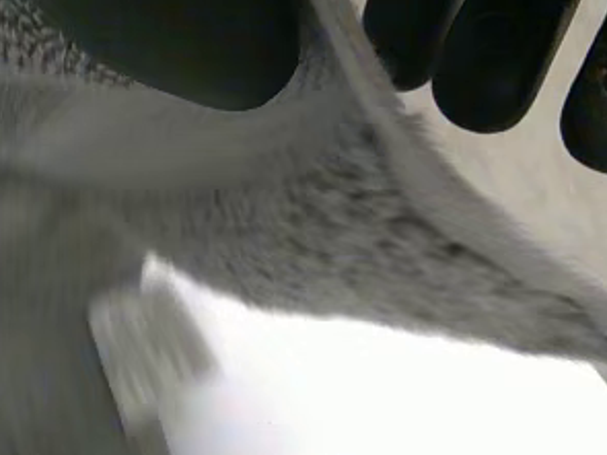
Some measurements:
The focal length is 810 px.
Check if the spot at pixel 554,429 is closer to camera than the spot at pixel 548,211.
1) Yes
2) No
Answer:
1
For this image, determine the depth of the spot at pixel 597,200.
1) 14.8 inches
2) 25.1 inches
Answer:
2
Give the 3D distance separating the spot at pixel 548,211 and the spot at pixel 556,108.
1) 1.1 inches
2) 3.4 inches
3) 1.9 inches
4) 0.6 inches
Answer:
2
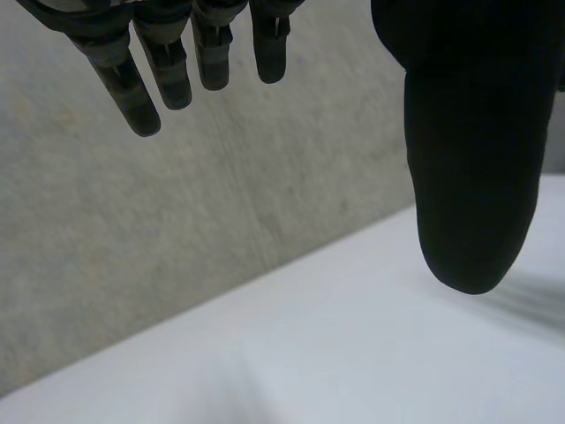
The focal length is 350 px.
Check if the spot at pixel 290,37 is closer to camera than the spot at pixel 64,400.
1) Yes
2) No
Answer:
2
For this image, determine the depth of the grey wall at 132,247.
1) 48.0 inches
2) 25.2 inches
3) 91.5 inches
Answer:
2
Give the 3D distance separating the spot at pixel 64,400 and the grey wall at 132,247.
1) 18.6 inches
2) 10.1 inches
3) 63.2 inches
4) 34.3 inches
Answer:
2
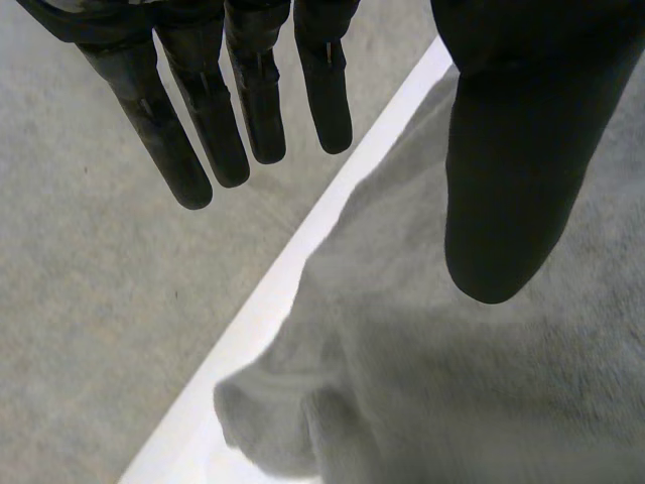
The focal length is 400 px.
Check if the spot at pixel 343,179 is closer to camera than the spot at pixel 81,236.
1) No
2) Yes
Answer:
1
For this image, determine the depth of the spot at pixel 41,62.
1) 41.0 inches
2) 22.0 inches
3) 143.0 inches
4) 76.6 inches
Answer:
2
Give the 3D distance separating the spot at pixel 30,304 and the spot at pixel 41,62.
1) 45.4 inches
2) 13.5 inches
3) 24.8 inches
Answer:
2
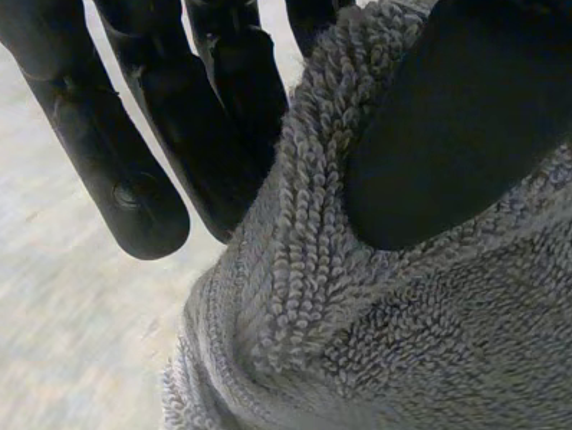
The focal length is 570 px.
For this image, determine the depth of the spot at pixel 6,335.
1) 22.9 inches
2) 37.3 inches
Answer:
1
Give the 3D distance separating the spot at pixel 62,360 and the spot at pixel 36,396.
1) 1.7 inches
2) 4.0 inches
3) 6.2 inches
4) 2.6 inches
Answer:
1
